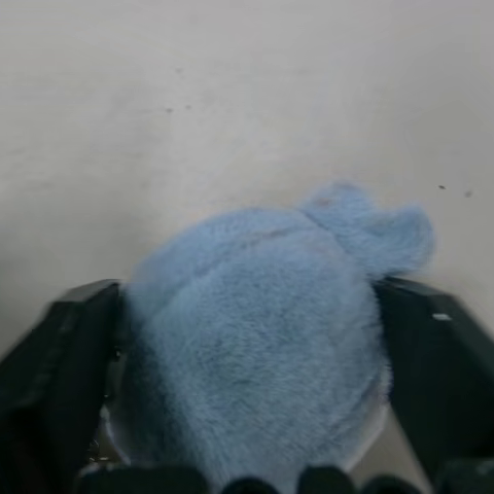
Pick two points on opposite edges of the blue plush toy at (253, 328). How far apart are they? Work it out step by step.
Real size ≈ 6.0 cm
Edge pixels: (126, 291), (389, 368)
Apparent size = sqrt((389 - 126)^2 + (368 - 291)^2) = 274 px
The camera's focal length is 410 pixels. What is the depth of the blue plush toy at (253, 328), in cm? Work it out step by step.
Distance = focal length * real size / apparent size = 410 * 6.0 / 274 = 9.0 cm
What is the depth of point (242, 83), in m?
0.153
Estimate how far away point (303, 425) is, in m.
0.078
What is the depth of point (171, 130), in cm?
14.6
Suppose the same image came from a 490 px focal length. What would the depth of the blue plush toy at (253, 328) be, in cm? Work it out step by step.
Distance = focal length * real size / apparent size = 490 * 6.0 / 274 = 10.7 cm
